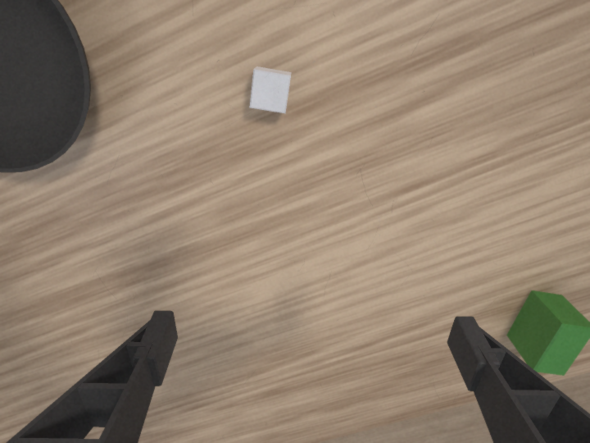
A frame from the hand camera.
the point at <174, 214> distance from viewpoint: 32.5 cm
camera-to-block near <270, 89> distance: 25.6 cm
farther one between the point at <488, 436> and the point at <260, 162>: The point at <488, 436>
estimated depth of the point at <263, 423>: 44.5 cm
straight-line distance the point at <234, 441> to the block near <270, 89>: 41.3 cm
